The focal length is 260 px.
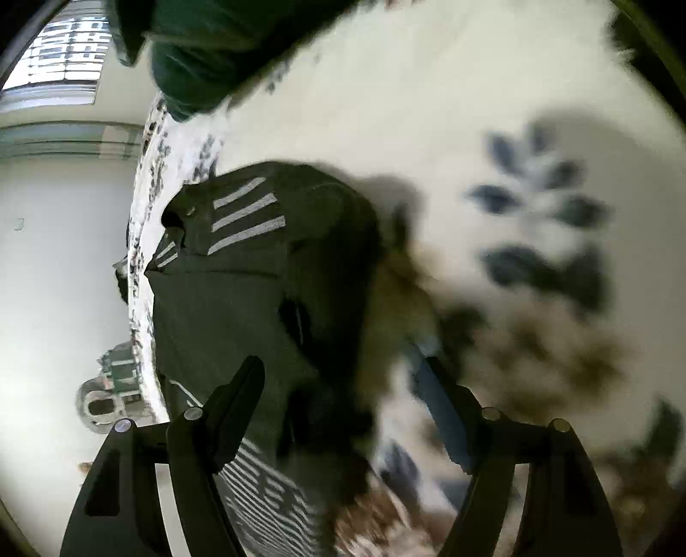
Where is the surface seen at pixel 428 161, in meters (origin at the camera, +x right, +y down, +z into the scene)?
(0.045, -0.067, 0.121)

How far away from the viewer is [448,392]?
8.2 centimetres

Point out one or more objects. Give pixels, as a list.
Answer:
- window (60, 56)

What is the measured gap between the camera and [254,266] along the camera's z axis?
0.197 metres

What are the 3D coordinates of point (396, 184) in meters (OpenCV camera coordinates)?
(0.030, -0.057, 0.133)

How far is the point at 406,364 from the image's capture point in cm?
13.6

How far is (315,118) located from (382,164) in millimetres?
78

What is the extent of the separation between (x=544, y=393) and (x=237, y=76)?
0.390 m

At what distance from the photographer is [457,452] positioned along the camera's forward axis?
6.5 cm

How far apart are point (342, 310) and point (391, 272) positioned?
33mm

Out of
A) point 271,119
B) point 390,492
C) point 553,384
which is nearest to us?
point 553,384

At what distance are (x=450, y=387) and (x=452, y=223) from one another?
0.250 ft

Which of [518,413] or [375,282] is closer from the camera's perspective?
[518,413]

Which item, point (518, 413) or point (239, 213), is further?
point (239, 213)

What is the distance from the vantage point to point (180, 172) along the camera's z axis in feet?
1.165

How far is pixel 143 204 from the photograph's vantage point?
1.914ft

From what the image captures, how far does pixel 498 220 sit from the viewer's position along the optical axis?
10.3 centimetres

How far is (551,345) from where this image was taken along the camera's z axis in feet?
0.294
